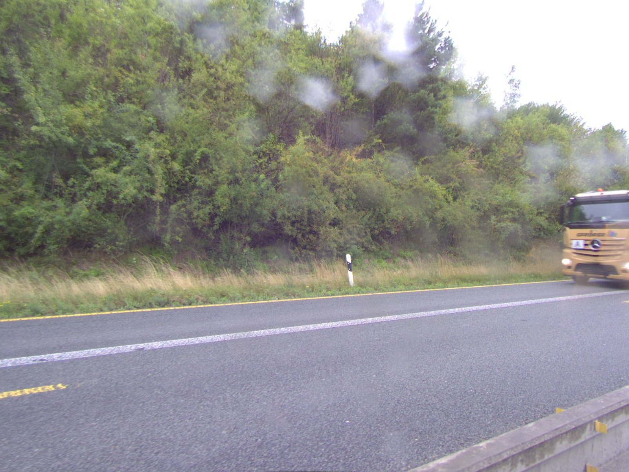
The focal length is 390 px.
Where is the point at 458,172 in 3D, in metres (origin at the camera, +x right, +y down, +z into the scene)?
(7.42, -3.12, 20.01)

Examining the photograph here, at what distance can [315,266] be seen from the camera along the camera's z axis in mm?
12794

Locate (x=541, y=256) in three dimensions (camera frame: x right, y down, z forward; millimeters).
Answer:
(11397, 996, 19602)

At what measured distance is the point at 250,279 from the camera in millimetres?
9841

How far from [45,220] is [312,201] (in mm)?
7940

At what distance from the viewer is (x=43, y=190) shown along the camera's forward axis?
11079mm

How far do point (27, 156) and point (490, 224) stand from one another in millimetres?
19577

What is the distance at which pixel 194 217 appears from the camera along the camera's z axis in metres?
11.7

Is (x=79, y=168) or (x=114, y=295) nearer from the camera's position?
(x=114, y=295)

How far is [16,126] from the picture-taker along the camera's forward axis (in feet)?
34.2

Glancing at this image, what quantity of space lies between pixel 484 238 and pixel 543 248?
5.21 meters

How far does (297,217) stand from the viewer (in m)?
13.5

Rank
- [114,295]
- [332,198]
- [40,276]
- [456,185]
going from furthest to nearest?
[456,185]
[332,198]
[40,276]
[114,295]

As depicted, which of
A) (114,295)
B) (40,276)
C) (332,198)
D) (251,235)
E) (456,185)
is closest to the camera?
(114,295)

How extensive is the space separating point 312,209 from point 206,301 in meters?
6.12

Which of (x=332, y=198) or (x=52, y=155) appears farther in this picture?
(x=332, y=198)

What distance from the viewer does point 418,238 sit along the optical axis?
716 inches

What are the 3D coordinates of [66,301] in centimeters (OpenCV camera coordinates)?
(-489, 124, 756)

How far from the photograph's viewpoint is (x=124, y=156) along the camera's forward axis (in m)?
11.5

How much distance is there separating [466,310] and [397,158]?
41.6 feet

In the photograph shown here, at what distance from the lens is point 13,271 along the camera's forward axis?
9.25 meters

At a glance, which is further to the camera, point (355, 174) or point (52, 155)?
point (355, 174)

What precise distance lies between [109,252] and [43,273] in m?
1.75
